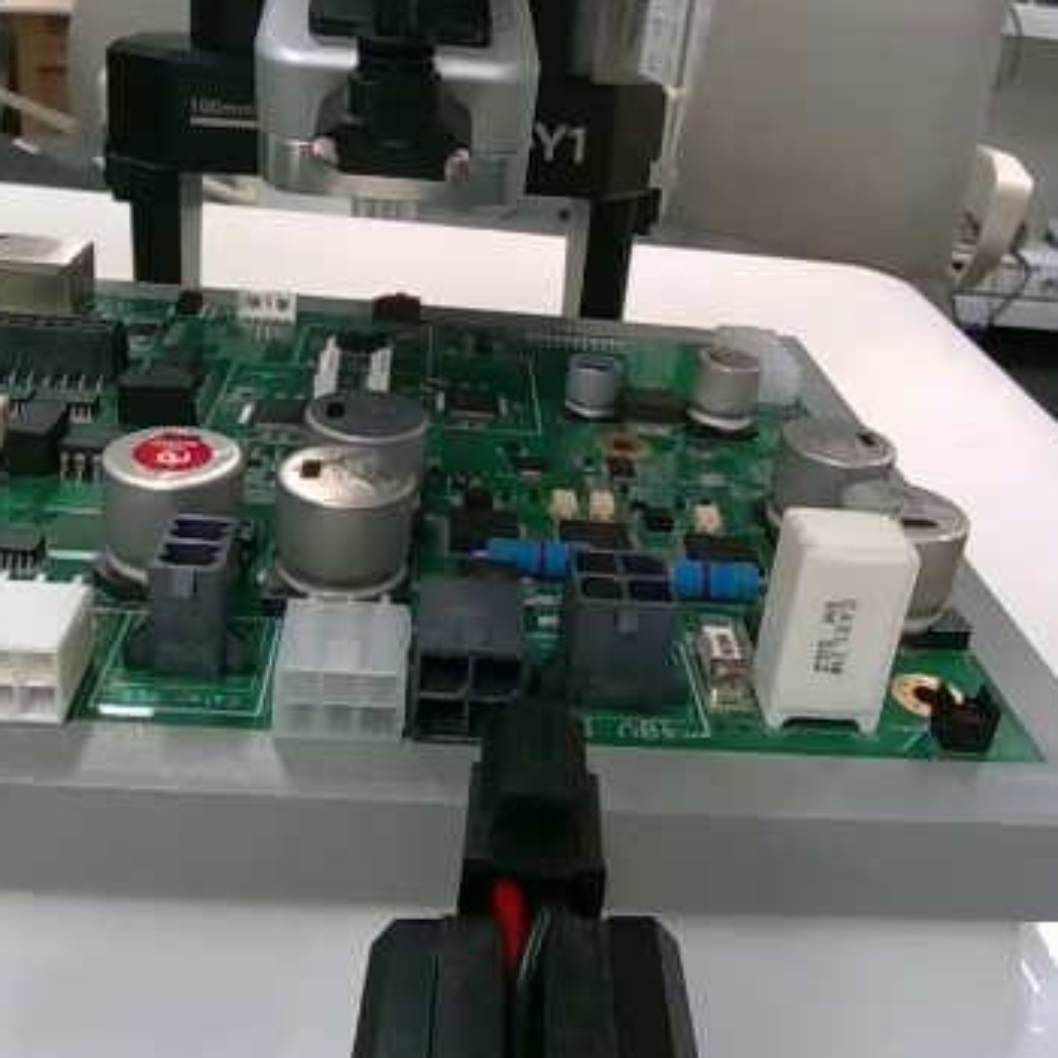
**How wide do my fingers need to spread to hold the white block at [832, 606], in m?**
0.015 m.

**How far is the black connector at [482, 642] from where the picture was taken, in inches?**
5.3 in.

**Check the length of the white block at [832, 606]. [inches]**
1.0 in.

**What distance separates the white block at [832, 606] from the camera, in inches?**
5.2 in.

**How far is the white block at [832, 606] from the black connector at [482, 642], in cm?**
3.9 cm.

